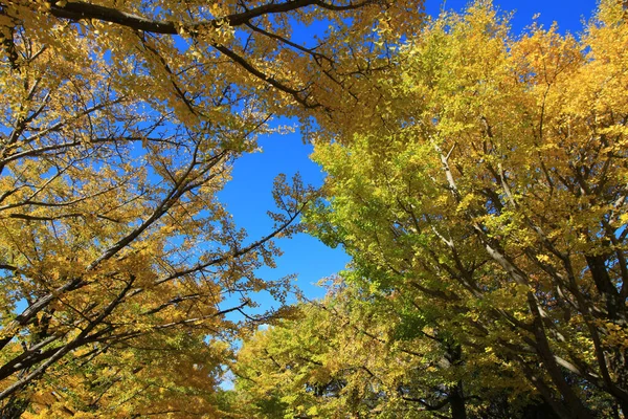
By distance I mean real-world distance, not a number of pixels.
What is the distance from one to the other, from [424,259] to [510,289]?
1.76 meters

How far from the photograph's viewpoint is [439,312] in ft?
23.2

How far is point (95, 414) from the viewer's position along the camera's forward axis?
23.0 feet

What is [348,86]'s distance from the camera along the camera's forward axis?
350 centimetres

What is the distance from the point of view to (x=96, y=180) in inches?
216

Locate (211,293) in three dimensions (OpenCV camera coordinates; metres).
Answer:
(-1.67, 1.38, 5.64)

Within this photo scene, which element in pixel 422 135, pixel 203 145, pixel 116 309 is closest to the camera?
pixel 203 145

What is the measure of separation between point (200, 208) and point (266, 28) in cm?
359

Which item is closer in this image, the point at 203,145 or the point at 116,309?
the point at 203,145

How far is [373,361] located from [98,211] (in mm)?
8957

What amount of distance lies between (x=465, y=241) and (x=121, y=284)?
730 cm

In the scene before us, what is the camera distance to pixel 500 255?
667 centimetres

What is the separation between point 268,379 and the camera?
46.9ft

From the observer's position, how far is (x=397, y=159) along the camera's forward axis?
6891 mm

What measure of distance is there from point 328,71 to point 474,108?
5.12m

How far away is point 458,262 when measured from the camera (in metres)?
6.93

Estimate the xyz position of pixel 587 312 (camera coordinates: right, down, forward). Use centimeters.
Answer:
(488, 184, 614)

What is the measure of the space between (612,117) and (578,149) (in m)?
0.83

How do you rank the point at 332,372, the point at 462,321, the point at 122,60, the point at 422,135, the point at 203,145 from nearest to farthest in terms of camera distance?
the point at 122,60 → the point at 203,145 → the point at 422,135 → the point at 462,321 → the point at 332,372

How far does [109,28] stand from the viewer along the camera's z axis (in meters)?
2.35

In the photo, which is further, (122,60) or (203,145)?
(203,145)

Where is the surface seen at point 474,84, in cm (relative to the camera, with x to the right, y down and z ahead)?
(354, -276, 760)

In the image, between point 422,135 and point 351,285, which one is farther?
point 351,285
